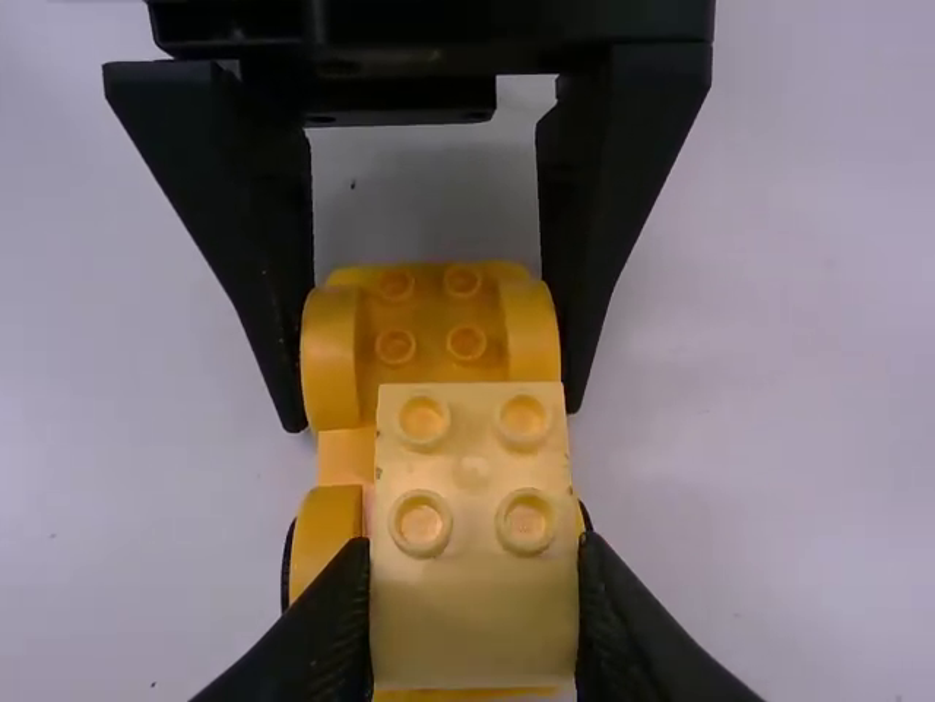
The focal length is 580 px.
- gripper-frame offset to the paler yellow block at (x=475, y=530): Right 0.0 inches; up 0.4 inches; back 0.0 inches.
